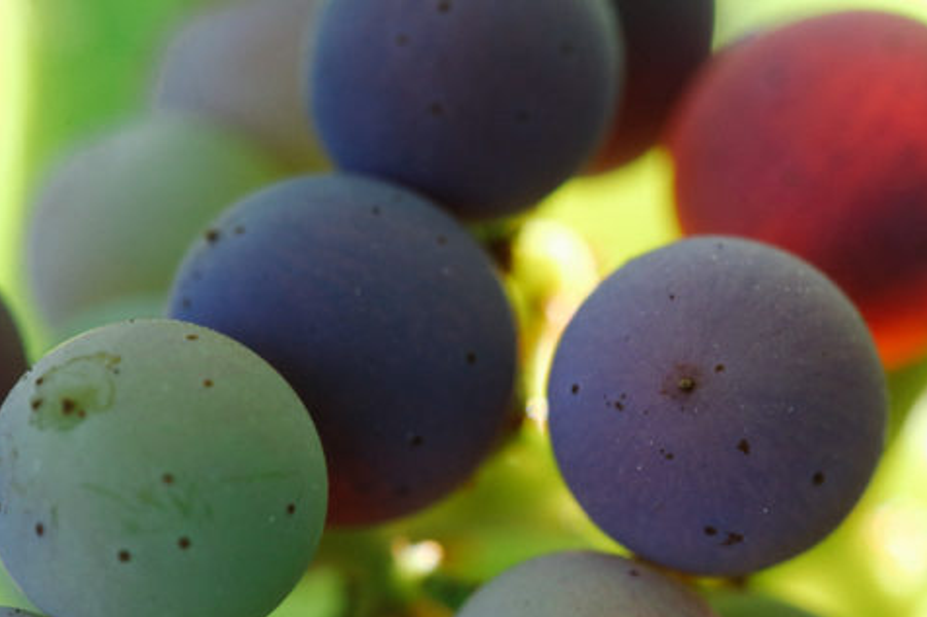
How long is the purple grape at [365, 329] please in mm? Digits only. 13
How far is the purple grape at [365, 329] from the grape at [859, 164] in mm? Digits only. 22
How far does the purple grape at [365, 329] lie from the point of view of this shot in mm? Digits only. 78
